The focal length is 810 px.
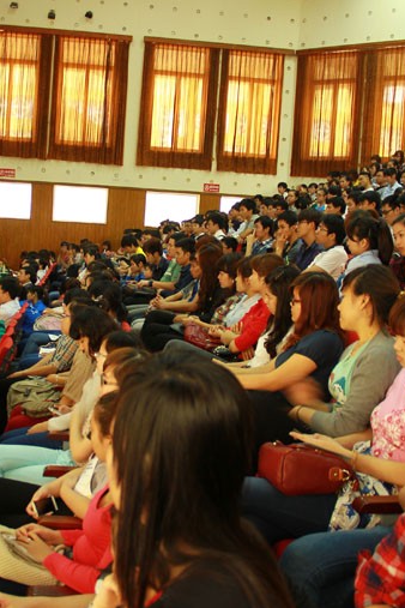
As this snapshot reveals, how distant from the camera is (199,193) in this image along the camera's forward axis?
17759 millimetres

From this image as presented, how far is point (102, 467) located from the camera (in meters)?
2.92

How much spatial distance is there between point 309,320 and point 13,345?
4.43 metres

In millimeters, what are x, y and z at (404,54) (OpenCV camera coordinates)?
(3998, -4939, 16170)

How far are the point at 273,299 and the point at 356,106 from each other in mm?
13311

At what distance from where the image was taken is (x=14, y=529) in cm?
278

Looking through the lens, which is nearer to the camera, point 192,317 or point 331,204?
point 192,317

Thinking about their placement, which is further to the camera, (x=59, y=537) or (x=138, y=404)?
(x=59, y=537)

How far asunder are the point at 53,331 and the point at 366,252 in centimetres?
343

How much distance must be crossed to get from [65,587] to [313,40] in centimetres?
1651

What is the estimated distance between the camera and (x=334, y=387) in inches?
129

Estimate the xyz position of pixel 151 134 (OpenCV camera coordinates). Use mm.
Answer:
(-1103, -3659, 17564)

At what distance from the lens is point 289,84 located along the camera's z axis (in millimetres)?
17560

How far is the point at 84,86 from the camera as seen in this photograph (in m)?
17.3

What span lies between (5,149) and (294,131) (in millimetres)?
6228

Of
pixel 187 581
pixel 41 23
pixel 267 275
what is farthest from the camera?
pixel 41 23

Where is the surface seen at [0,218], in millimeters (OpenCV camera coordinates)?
(-4387, -1849, 17569)

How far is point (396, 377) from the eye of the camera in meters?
2.99

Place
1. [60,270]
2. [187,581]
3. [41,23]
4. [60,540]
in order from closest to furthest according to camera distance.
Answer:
[187,581] → [60,540] → [60,270] → [41,23]

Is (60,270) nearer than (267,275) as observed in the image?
No

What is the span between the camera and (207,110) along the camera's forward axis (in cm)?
1746

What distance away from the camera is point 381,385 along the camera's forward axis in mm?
3006

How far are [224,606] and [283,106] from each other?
677 inches
